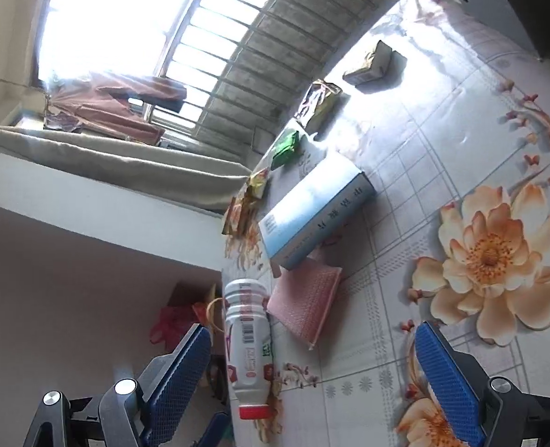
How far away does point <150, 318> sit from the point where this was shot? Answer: 147.3 cm.
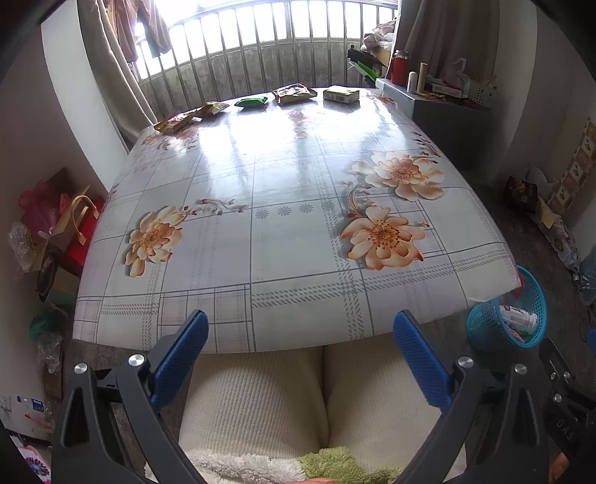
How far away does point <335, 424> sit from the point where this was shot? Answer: 18.5 cm.
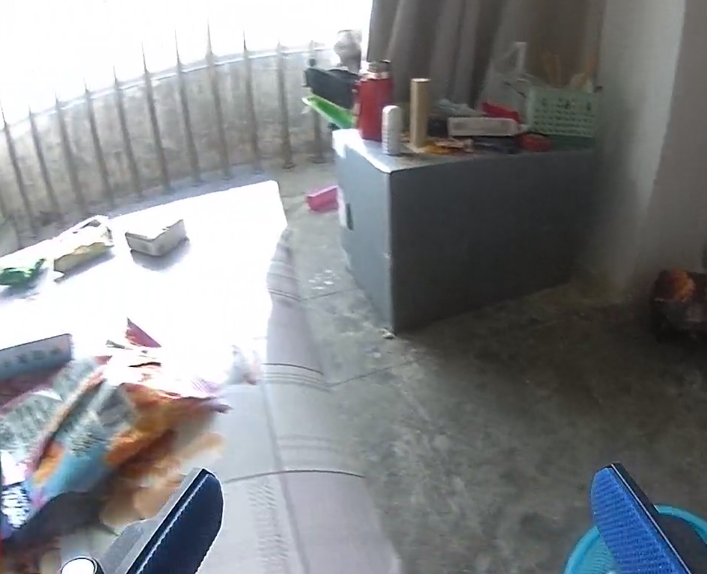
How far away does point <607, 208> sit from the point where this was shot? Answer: 110.7 cm.
